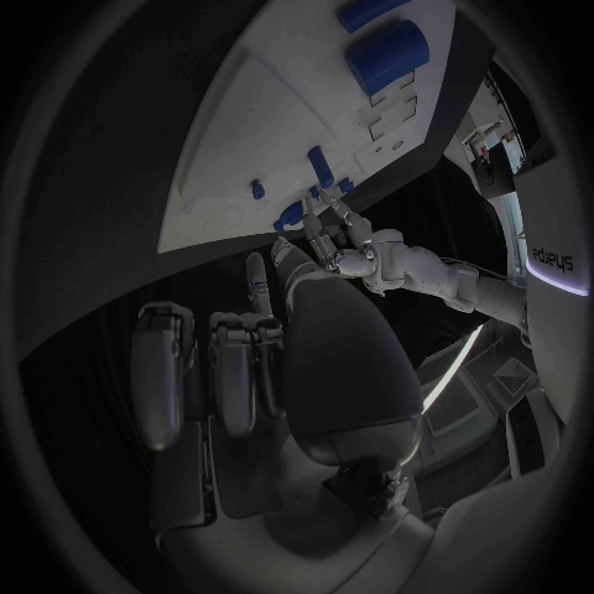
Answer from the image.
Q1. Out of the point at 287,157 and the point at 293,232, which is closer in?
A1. point at 287,157

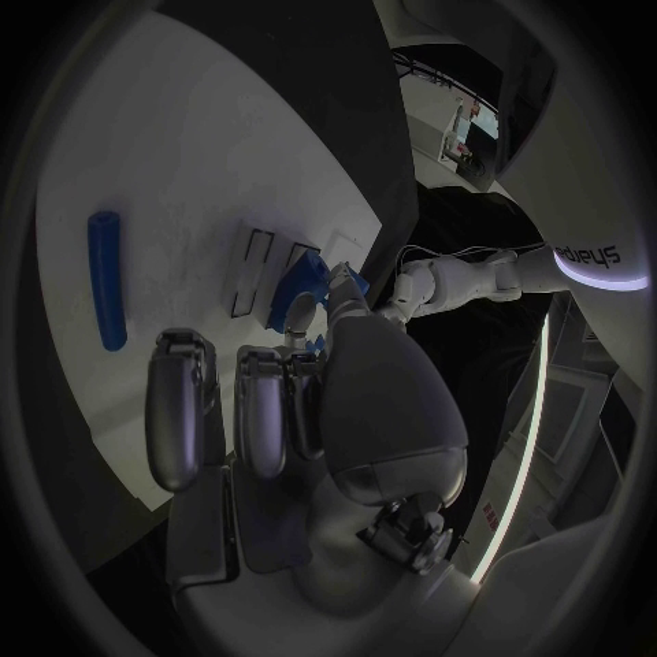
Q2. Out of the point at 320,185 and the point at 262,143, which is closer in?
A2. point at 262,143

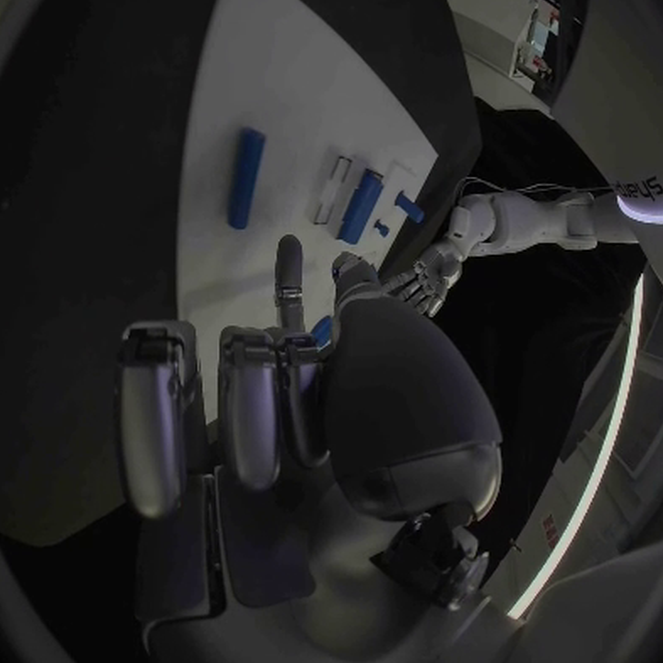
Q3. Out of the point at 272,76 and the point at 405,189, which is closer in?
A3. point at 272,76

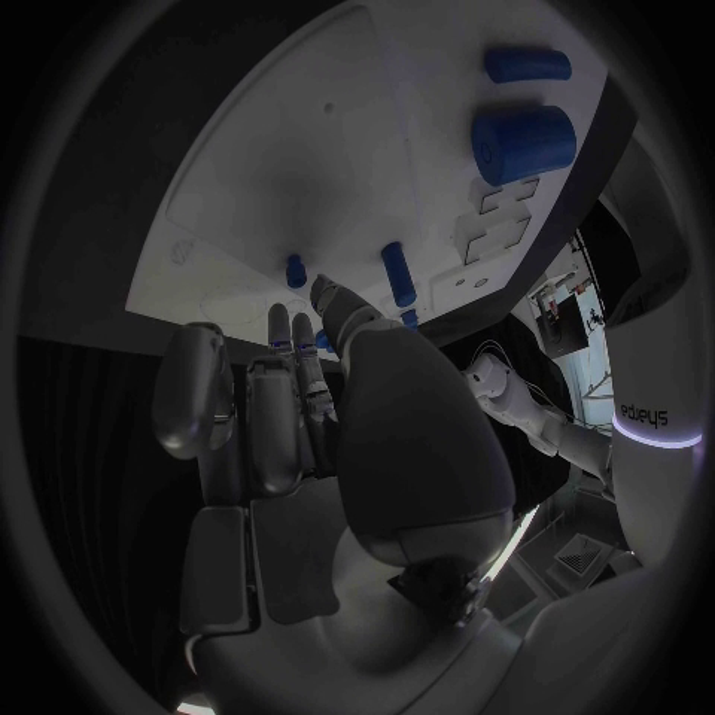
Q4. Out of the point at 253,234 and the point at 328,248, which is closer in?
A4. point at 253,234

